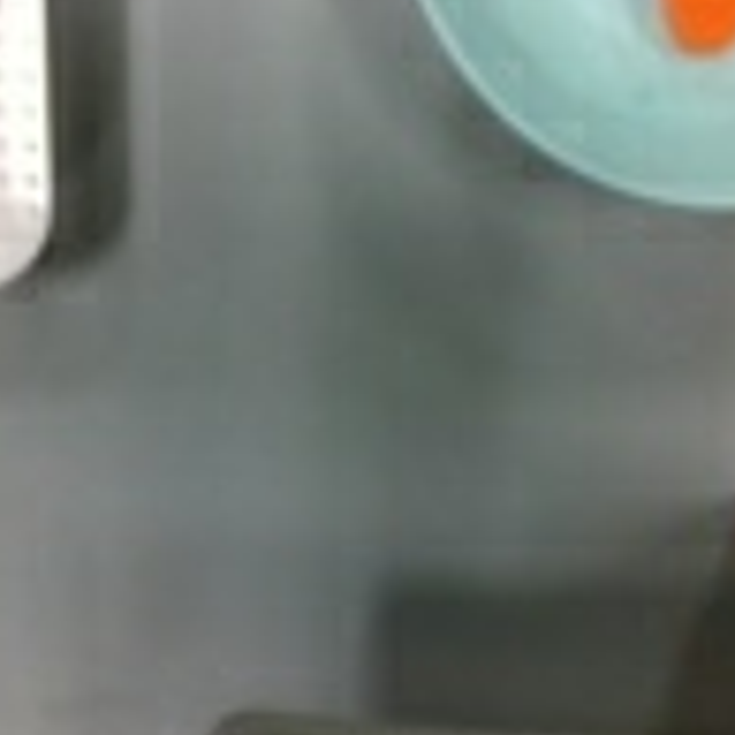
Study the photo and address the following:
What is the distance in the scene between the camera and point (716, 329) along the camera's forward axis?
10.48 inches

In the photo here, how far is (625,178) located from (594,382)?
0.234ft

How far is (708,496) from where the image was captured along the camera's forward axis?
0.27 metres

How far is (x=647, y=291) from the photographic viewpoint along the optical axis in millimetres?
265

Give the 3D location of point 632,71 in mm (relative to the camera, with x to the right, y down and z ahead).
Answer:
(56, -63, 248)

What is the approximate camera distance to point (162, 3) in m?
0.26

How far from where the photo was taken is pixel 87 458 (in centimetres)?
27.6

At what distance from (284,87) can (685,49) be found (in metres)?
0.09

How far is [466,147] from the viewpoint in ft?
0.85

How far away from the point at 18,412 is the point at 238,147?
81mm

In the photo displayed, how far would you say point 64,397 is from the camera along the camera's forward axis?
0.897 ft

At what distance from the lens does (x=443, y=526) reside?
0.28 meters

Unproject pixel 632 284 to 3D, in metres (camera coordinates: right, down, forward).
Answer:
(0.061, -0.019, 0.264)

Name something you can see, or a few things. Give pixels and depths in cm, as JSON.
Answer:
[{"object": "teal bowl", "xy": [541, 71], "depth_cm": 23.7}]

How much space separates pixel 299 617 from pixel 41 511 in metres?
0.07
